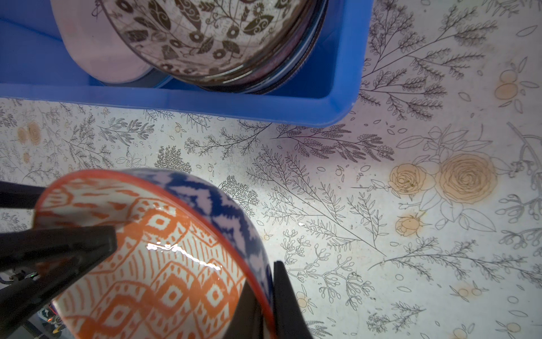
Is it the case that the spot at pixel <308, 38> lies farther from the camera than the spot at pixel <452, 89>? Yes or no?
no
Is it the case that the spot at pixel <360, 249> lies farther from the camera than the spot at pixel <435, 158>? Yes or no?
yes
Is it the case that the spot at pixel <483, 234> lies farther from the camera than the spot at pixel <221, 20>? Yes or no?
yes
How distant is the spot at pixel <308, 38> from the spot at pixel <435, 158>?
0.145 meters
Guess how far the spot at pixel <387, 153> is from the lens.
0.172 meters
